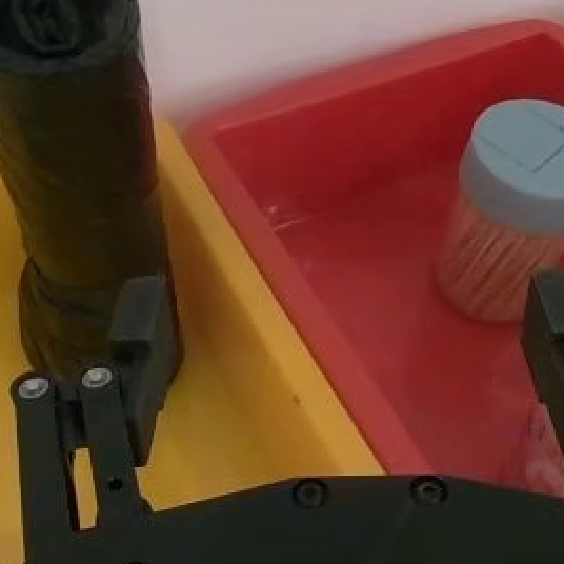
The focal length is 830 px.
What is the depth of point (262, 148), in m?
0.33
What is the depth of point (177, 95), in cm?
31.4
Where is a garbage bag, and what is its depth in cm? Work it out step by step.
Position in the image: (66, 171)
Edge pixels: (0, 176), (154, 144)
Size in pixels = sqrt((154 - 0)^2 + (176 - 144)^2) = 157 px
Physical size ≈ 4.0 cm
Depth = focal length * physical size / size in pixels = 830 * 4.0 / 157 = 21.1 cm
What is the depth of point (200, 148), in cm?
30.3
